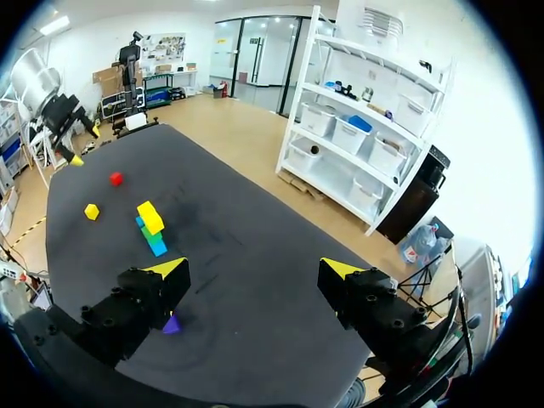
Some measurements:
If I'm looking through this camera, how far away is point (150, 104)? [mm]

2651 mm

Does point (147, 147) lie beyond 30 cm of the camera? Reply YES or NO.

YES

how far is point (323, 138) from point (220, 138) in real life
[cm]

140.0 cm

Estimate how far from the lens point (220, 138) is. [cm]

223.9 cm

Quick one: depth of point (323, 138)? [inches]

53.4 in

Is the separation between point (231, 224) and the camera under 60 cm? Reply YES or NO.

YES

